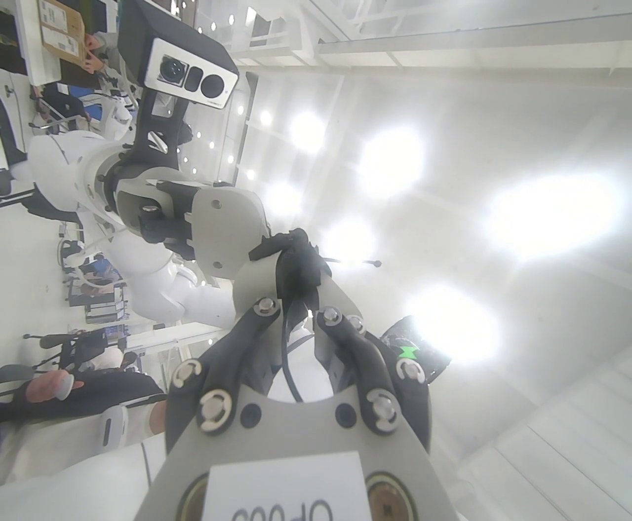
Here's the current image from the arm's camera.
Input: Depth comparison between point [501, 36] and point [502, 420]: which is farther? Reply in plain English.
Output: It's point [502, 420].
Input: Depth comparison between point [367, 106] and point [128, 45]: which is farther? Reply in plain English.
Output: It's point [367, 106].
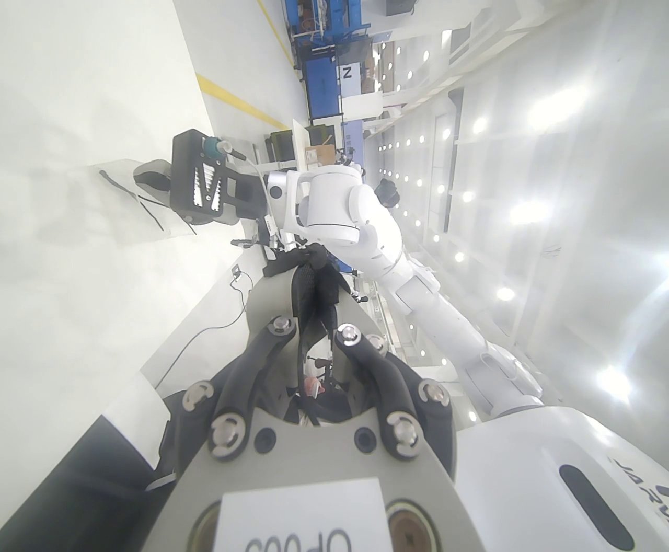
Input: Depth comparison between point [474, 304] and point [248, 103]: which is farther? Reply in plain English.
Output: It's point [474, 304].
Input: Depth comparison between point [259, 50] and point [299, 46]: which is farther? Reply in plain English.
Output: It's point [299, 46].
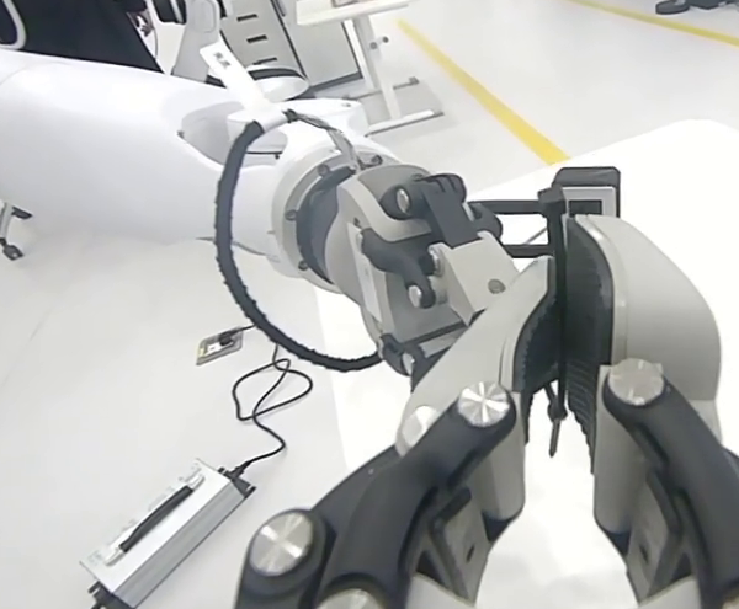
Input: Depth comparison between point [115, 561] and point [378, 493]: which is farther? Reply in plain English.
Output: It's point [115, 561].
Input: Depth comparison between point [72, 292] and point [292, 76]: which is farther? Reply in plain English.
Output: It's point [292, 76].
